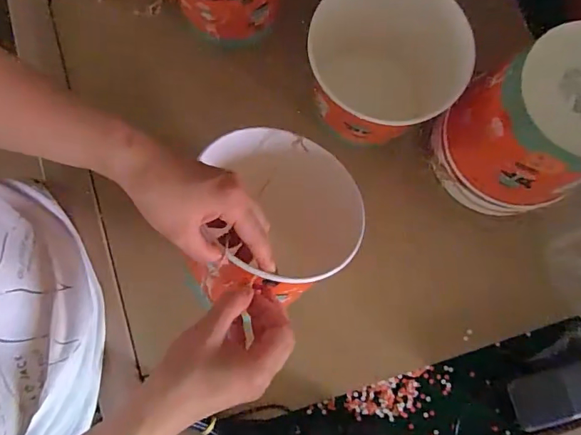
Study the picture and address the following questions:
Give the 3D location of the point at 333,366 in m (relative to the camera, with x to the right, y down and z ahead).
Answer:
(0.050, 0.172, 0.540)

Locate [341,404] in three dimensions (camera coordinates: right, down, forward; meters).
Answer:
(0.057, 0.214, 0.535)

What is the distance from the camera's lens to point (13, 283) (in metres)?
0.306

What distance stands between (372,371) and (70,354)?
0.326 m

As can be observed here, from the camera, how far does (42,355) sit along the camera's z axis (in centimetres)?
34.0

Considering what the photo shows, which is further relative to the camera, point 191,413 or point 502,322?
point 502,322

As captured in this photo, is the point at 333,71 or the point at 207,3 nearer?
the point at 207,3

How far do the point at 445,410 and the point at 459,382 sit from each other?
0.116ft

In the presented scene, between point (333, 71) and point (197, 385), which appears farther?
point (333, 71)

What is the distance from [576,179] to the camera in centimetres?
43.4

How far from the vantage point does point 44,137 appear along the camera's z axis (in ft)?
1.036

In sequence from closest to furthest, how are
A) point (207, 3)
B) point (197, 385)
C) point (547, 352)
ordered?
1. point (197, 385)
2. point (207, 3)
3. point (547, 352)

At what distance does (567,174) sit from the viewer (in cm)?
42.1

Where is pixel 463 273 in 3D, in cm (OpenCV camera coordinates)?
(20.4, 6.6, 55.0)

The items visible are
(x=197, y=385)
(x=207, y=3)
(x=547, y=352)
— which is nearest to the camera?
(x=197, y=385)

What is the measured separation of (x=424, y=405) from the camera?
21.32 inches

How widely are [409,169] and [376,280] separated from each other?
0.142 m

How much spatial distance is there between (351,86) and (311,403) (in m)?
0.389

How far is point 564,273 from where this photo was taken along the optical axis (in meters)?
0.527

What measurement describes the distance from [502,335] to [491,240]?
0.109m

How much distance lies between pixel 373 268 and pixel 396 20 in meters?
0.287

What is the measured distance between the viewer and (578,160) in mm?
394

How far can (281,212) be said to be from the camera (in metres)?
0.465
